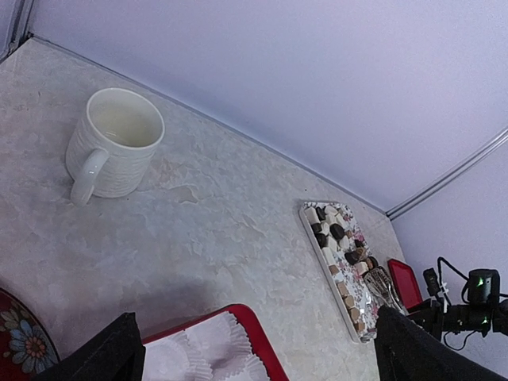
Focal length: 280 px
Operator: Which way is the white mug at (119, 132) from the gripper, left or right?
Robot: The white mug at (119, 132)? left.
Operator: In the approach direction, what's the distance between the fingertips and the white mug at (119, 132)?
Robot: That'd be 250 mm.
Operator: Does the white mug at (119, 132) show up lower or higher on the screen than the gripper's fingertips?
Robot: The white mug at (119, 132) is higher in the frame.
